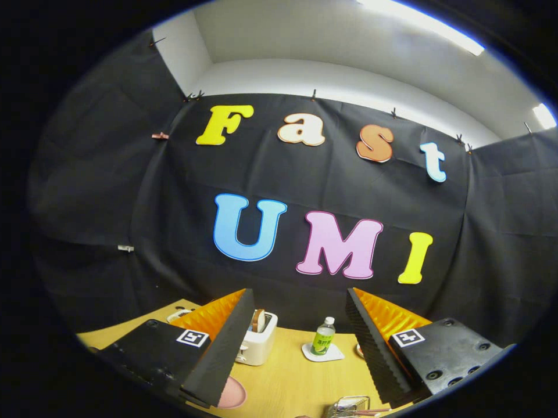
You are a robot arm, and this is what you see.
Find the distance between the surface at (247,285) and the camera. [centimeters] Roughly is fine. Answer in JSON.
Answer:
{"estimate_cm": 81}
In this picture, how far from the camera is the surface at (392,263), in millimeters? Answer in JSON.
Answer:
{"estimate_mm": 739}
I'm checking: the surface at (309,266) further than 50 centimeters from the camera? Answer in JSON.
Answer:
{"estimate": true}
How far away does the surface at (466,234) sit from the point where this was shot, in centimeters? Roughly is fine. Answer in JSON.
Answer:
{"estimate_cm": 66}
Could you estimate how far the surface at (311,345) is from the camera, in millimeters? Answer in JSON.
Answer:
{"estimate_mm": 545}
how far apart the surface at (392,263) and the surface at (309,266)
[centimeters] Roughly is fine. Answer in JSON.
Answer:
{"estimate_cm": 39}
